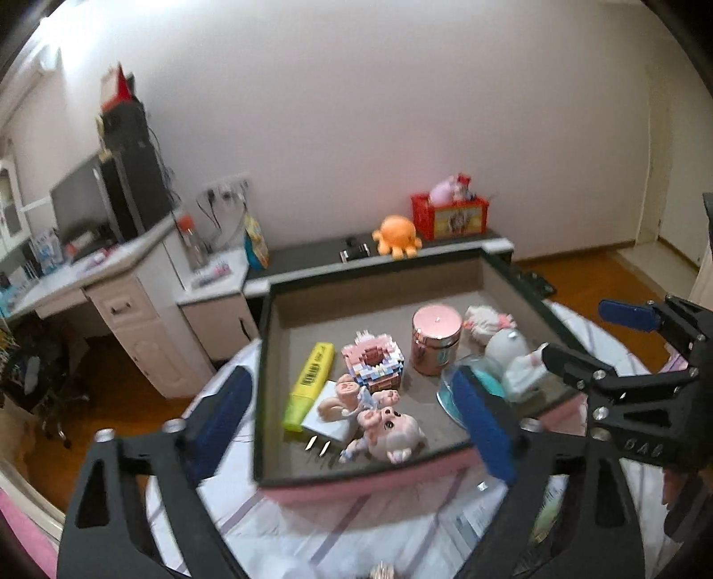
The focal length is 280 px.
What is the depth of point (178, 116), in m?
0.85
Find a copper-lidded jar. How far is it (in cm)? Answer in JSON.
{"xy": [436, 324], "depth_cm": 22.6}
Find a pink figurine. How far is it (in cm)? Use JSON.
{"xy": [392, 435], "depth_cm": 16.5}
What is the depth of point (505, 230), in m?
1.43
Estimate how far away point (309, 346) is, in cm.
29.6
